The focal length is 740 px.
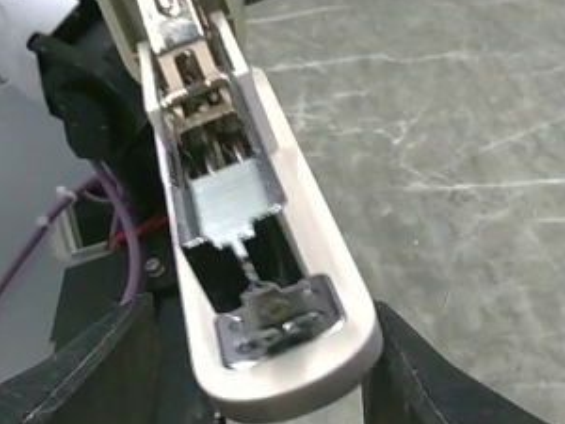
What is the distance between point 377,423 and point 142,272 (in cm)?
37.6

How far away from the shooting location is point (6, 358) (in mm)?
487

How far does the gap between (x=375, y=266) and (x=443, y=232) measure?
4.4cm

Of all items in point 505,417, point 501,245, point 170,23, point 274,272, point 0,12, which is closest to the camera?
point 505,417

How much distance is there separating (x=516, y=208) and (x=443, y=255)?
0.167 feet

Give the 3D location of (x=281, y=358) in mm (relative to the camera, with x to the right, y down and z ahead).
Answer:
(0, 22, 109)

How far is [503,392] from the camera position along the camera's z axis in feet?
1.15

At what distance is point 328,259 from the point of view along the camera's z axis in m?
0.12

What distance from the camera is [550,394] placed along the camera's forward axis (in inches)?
13.40

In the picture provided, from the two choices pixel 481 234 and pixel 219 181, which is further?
pixel 481 234

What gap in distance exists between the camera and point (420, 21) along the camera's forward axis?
0.59m

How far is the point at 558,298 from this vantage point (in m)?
0.38

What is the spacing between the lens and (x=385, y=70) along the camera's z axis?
0.56 m

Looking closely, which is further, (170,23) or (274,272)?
(170,23)

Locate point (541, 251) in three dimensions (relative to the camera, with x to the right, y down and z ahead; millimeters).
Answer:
(139, 21, 398)

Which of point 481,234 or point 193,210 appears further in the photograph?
point 481,234

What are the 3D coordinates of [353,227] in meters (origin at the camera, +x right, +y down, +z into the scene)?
(0.044, 0.010, 0.462)

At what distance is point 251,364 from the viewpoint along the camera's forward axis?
10.9 cm

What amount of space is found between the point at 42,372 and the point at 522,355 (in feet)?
0.99

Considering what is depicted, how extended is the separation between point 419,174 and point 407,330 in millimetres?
358

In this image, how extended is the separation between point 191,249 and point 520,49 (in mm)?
469

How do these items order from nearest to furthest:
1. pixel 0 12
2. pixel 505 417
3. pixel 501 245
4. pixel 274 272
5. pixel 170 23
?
pixel 505 417 → pixel 274 272 → pixel 170 23 → pixel 501 245 → pixel 0 12

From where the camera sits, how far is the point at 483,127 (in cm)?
48.1
